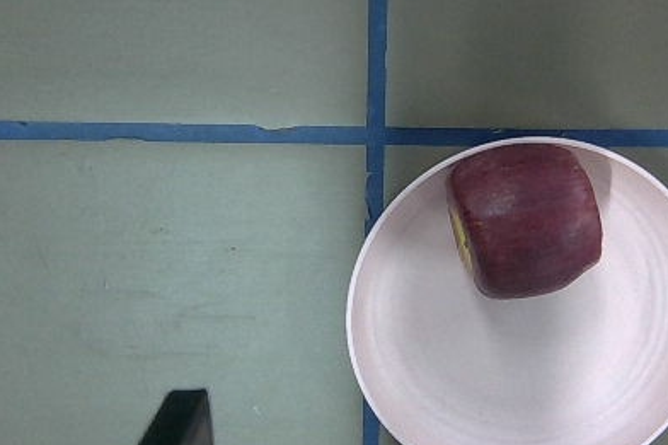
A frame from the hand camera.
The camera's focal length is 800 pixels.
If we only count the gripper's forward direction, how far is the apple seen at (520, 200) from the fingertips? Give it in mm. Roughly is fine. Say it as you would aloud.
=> two hundred eight millimetres
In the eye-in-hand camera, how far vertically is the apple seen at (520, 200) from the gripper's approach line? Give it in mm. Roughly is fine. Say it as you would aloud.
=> up by three millimetres
